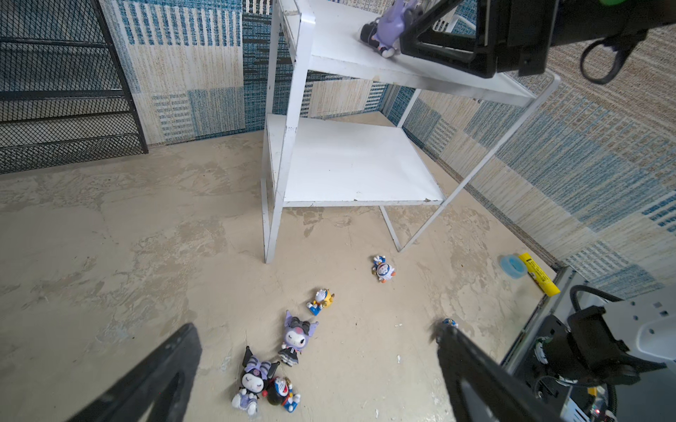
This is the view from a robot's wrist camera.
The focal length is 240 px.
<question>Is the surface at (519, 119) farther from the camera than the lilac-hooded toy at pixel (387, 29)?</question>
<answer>Yes</answer>
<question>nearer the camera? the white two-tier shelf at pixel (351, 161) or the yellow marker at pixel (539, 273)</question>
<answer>white two-tier shelf</answer>
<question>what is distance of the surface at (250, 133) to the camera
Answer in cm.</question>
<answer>64.4</answer>
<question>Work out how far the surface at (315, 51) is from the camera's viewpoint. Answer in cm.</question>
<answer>19.6</answer>
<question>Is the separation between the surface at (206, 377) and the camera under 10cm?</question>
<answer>No</answer>
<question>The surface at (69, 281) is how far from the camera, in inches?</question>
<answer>13.5</answer>
